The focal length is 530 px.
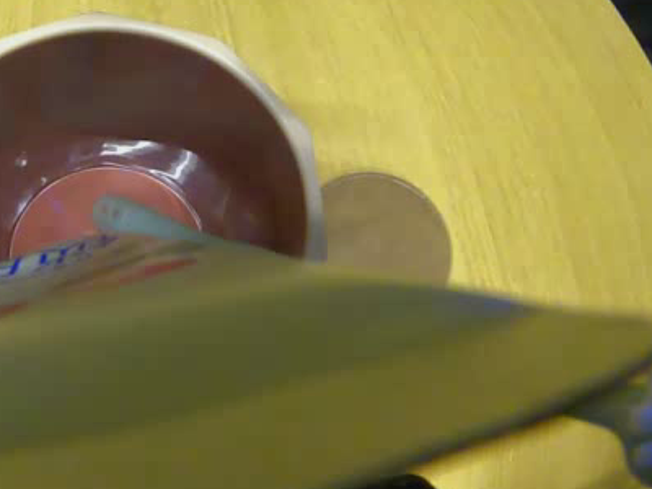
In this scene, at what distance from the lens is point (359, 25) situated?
0.233 meters

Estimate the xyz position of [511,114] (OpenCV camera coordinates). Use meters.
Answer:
(0.101, -0.068, 0.253)

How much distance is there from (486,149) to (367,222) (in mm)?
81

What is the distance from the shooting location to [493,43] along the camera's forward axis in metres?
0.260

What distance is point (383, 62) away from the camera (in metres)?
0.230

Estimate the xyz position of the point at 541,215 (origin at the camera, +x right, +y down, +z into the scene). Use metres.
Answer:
(0.112, -0.011, 0.250)

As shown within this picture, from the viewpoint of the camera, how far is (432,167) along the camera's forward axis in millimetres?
229

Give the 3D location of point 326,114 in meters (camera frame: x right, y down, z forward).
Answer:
(0.002, -0.060, 0.214)

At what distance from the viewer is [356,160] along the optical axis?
0.215m

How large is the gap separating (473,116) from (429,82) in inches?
1.14

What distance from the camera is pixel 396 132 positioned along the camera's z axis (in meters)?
0.225

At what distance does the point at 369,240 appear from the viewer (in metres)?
0.209

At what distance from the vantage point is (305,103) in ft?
0.696

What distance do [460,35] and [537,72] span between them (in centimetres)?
5.5

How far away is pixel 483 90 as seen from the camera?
0.249 m
